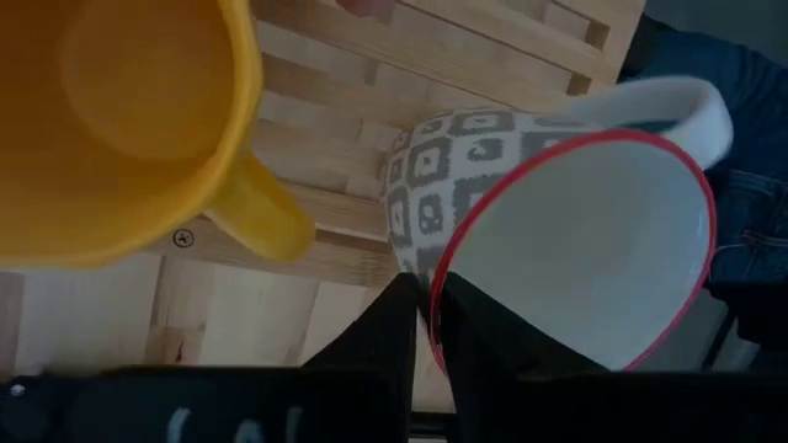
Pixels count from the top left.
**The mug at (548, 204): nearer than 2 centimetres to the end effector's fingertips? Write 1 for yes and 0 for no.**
0

